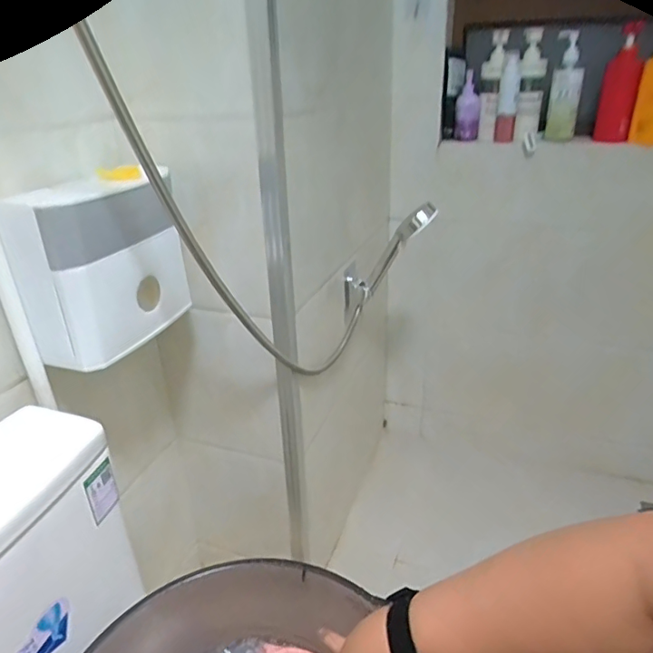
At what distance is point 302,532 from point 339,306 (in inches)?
19.11

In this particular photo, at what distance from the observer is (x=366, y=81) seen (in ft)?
4.57

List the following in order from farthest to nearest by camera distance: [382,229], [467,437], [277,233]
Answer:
[467,437] > [382,229] > [277,233]

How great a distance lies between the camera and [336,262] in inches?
41.07

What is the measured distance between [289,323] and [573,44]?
3.785 ft

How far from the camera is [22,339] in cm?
63.1

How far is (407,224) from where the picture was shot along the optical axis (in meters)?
1.05

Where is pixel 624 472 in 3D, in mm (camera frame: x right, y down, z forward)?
(896, 438, 1513)

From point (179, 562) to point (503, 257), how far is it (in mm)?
1081

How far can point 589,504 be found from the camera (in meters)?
1.60

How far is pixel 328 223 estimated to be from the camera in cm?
99.3

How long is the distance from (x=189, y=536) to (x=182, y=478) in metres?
0.15

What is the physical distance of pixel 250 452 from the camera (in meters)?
1.00

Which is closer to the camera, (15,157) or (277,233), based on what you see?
(15,157)

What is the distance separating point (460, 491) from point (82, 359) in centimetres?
148.4

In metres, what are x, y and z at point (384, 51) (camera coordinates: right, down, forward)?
(0.158, -0.743, 1.358)

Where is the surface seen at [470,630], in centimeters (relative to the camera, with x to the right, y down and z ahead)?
(10.1, 21.3, 35.3)

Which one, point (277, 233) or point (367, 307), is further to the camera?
point (367, 307)

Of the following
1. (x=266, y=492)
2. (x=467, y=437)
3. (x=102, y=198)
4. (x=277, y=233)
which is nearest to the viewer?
(x=102, y=198)

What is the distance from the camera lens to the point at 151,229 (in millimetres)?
669

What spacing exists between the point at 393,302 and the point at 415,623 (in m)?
1.24

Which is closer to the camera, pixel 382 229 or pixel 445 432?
pixel 382 229

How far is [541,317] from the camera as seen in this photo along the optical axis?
4.505 feet
